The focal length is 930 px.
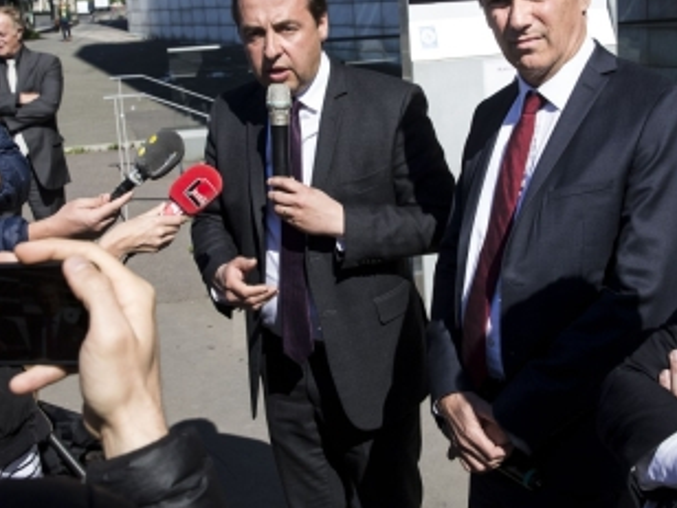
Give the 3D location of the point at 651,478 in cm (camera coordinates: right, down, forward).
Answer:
(61, 43, 181)

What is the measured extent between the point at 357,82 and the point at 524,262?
1.05m

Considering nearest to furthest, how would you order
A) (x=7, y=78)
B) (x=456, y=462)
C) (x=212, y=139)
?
(x=212, y=139)
(x=456, y=462)
(x=7, y=78)

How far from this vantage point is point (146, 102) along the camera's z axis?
1588 centimetres

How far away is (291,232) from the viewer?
3111mm

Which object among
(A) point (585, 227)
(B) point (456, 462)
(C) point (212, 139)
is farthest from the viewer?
(B) point (456, 462)

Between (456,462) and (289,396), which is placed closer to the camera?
(289,396)

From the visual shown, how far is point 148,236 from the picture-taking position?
2498 millimetres

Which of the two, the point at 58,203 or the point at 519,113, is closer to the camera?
the point at 519,113

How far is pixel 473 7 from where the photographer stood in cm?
491

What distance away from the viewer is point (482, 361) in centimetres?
262

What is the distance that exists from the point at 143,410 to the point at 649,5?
57.1 feet

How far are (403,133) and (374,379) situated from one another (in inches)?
32.9

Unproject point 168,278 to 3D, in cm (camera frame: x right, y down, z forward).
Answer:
(-142, 20, 781)

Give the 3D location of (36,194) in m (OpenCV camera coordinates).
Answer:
(-2.51, -0.50, 7.78)

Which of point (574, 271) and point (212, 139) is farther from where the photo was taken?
point (212, 139)

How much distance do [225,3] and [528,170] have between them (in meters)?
39.0

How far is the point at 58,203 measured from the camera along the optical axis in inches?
322

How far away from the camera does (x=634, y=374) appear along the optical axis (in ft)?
6.76

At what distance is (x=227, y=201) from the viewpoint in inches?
131

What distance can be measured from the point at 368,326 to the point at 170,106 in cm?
1375

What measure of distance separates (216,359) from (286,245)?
10.1 ft

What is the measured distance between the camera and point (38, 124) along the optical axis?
7668mm
